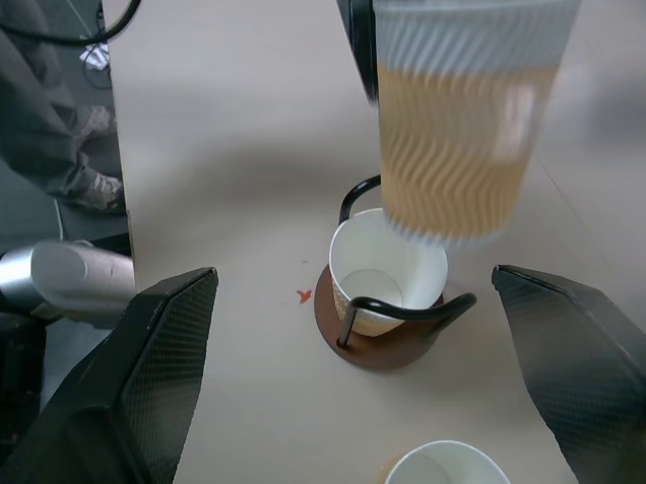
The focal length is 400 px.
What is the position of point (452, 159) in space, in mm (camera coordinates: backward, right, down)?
(-136, 44, -28)

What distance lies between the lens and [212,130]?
39.5 centimetres

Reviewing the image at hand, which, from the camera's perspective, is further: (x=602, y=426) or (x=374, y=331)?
(x=374, y=331)

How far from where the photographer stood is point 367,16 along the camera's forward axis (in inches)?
5.36

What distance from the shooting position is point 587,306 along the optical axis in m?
0.072

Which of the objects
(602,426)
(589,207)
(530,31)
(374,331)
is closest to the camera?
(602,426)

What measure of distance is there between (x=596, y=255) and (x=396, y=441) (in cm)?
23.8

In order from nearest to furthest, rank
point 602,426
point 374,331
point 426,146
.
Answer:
point 602,426
point 426,146
point 374,331

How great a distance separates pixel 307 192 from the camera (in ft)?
1.205

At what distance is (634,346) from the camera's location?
0.209 ft

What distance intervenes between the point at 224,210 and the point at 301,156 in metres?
0.089

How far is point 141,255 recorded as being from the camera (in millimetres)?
336

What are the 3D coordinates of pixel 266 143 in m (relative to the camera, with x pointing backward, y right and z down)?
(-0.389, -0.055, -0.096)

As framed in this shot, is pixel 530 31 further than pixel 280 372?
No

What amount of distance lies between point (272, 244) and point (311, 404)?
133 millimetres

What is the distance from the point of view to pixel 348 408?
0.956 feet

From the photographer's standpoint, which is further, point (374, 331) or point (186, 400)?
point (374, 331)

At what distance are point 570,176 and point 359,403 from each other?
0.293m

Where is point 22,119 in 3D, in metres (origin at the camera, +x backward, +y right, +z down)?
(-0.880, -0.672, -0.276)

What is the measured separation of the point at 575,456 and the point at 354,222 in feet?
0.656

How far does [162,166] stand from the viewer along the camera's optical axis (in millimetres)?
374

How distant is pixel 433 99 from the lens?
126mm
